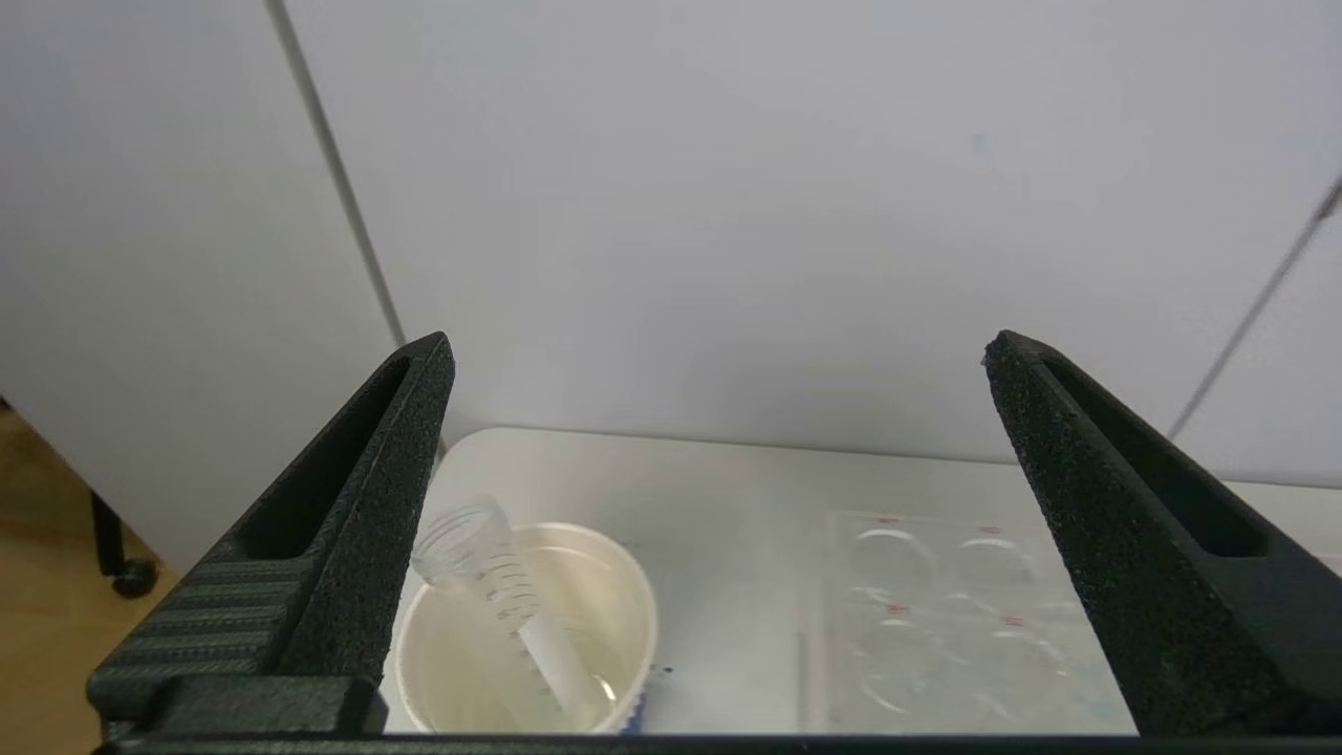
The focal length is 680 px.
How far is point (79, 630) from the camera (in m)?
1.150
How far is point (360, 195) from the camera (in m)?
0.307
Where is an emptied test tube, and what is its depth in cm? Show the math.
Pixel: (468, 564)
Edges: (468, 648), (544, 606)
Span in pixels = sqrt((544 - 468)^2 + (648 - 606)^2) = 87 px
Physical span: about 2.8 cm
Distance from the camera = focal length * physical span / span in pixels = 680 * 2.8 / 87 = 21.9 cm
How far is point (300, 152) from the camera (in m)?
0.297
